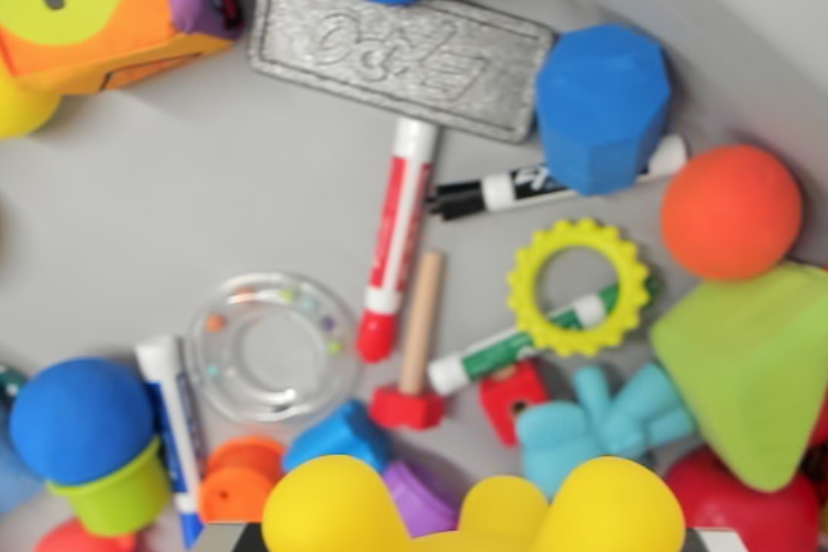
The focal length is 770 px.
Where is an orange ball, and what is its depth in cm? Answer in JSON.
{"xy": [733, 204], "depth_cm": 32.7}
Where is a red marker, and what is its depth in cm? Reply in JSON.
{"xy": [415, 140], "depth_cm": 35.5}
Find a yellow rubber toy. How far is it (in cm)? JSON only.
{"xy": [584, 234], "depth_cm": 37.1}
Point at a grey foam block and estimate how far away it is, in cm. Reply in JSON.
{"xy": [445, 61], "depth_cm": 33.8}
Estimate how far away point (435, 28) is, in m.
0.34
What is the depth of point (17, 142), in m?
0.37
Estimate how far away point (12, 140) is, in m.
0.37
